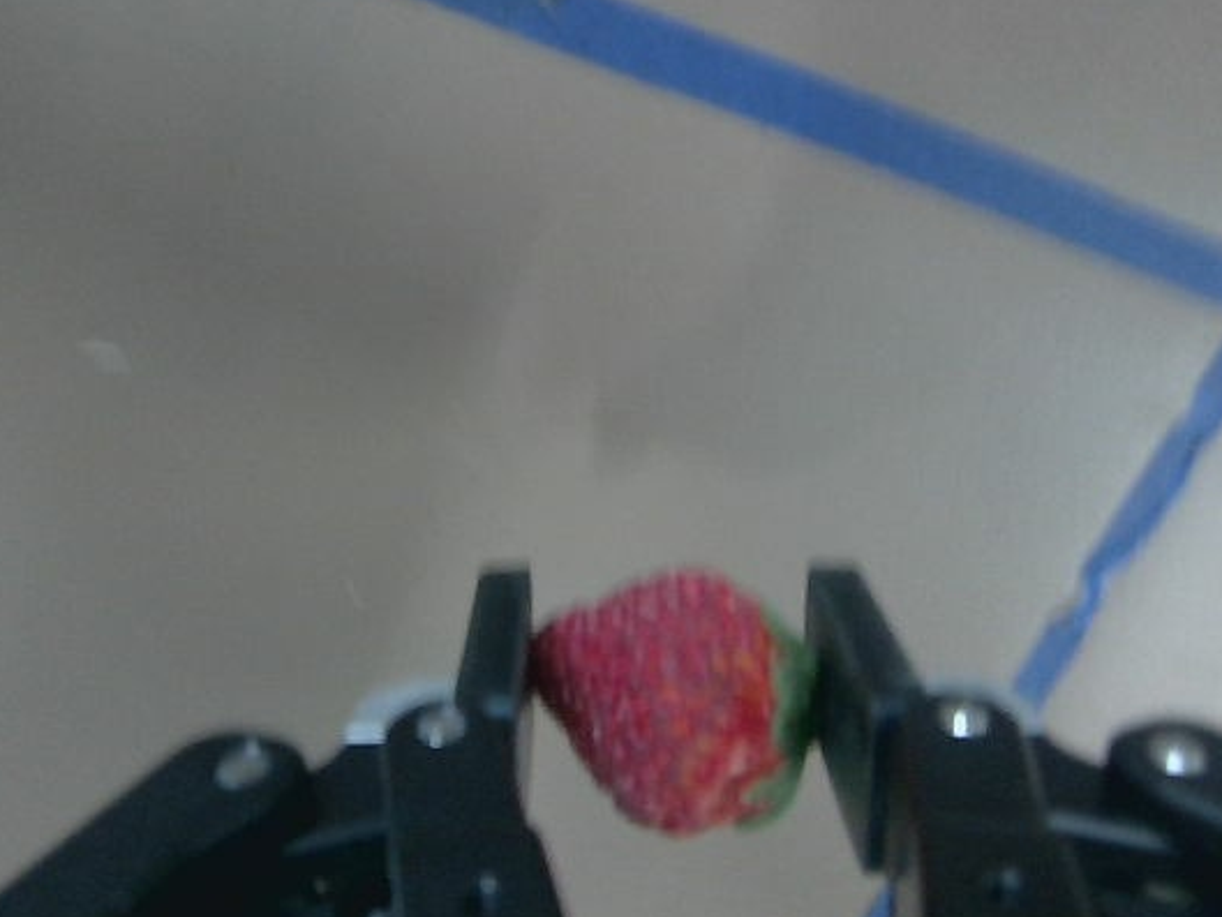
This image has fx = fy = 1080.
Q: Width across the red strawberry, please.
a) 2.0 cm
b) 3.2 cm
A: b) 3.2 cm
